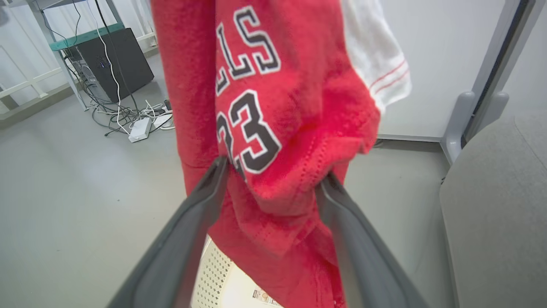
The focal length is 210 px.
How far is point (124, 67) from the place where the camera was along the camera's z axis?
1696mm

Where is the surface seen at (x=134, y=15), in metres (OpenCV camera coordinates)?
(-1.581, -1.586, 2.321)

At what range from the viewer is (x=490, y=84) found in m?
0.534

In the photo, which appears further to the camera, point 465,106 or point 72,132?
point 72,132

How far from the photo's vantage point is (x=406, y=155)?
2.436 feet

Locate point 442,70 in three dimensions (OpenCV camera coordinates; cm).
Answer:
(46.2, -22.5, 54.7)

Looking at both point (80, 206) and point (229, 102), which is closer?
point (229, 102)

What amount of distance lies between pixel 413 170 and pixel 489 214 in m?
0.435

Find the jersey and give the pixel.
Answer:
(273, 128)

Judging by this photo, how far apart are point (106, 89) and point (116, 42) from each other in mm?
386

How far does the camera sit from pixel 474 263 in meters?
0.293

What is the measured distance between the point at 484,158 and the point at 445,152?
0.367 m

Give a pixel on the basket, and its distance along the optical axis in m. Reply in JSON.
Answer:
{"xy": [220, 273], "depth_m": 0.497}

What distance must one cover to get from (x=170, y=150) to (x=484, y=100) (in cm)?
119.0

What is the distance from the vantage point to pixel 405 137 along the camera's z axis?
0.708 metres

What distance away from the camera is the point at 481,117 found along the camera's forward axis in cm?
58.5

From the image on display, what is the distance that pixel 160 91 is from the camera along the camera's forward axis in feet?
5.645

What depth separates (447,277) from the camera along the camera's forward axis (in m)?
0.445

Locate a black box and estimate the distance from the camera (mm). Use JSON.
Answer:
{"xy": [115, 60], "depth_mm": 1609}

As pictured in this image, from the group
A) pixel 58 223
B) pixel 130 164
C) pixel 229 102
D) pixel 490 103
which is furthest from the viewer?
pixel 130 164
